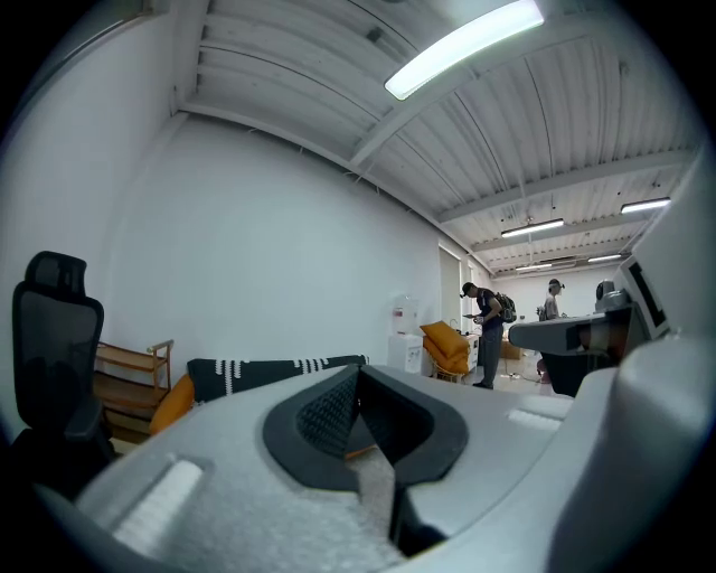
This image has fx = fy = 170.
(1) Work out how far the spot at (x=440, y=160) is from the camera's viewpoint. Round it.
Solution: 167 cm
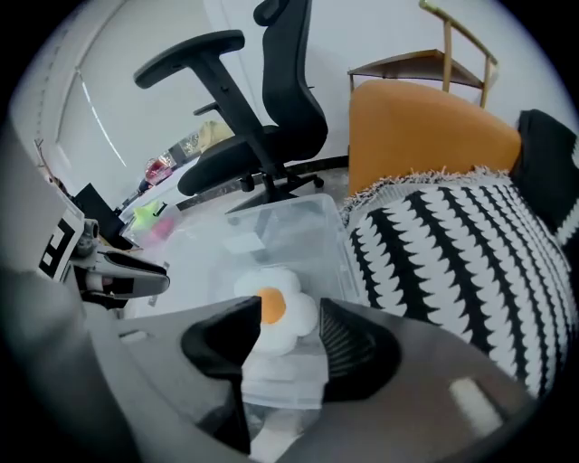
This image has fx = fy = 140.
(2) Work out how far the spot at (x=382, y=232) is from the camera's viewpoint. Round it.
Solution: 17 cm
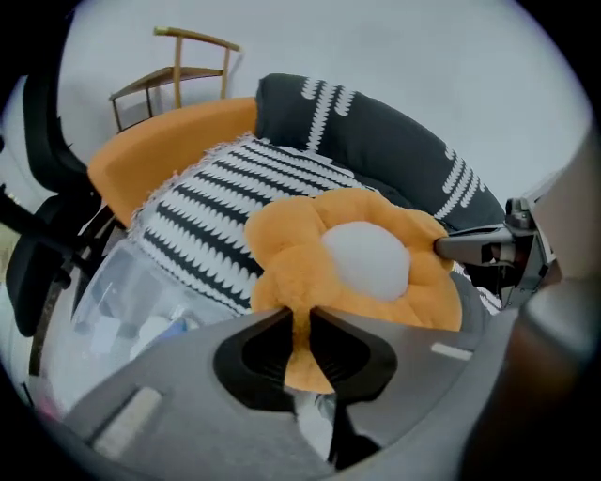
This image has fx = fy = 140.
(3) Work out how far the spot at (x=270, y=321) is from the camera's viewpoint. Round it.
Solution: 8 cm
